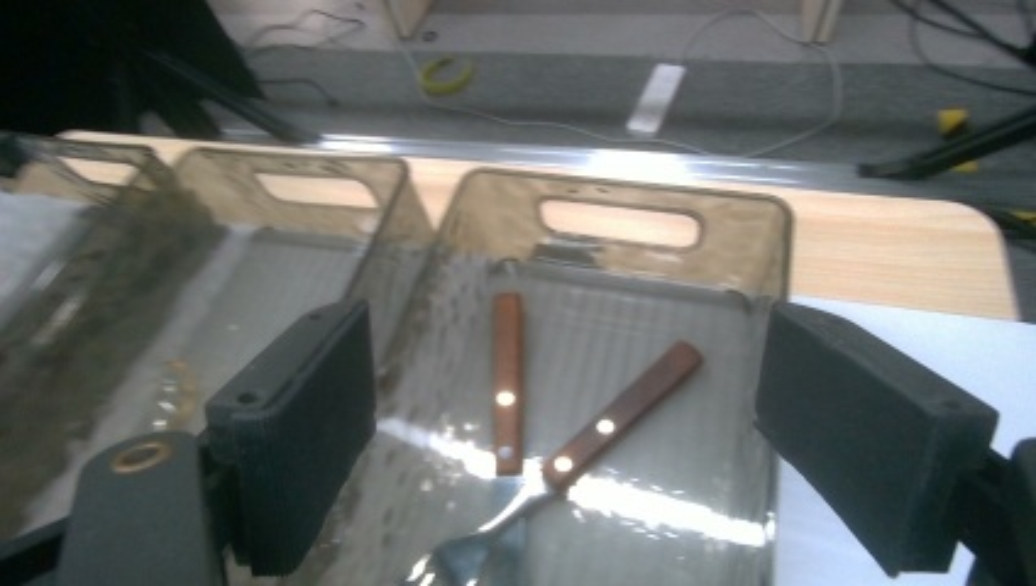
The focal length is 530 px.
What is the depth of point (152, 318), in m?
0.322
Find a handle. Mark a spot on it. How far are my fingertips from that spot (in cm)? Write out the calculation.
Where the fingertips would meet: pixel (558, 334), depth ≈ 11.2 cm
Handle: pixel (656, 384), depth ≈ 26.6 cm
Ahead = object depth - fingertip depth = 26.6 - 11.2 = 15.4 cm
Right of the fingertips ≈ 6.1 cm
Down from the fingertips ≈ 3.6 cm
Total distance = √(ahead² + right² + down²) = √(15.4² + 6.1² + 3.6²) = 17.0 cm
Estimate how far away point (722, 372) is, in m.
0.271
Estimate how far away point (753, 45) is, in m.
1.388
